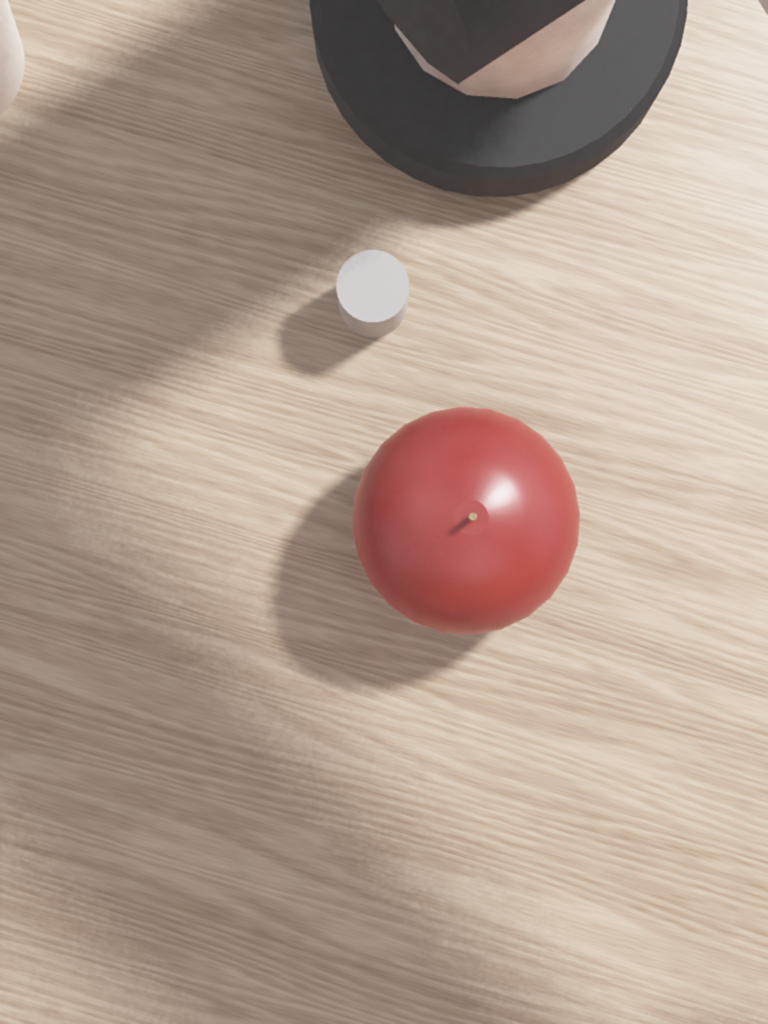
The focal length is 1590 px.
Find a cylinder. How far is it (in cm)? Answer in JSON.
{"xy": [373, 293], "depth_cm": 59.2}
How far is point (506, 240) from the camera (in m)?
0.632
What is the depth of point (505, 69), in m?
0.565
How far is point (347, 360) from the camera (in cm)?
63.0
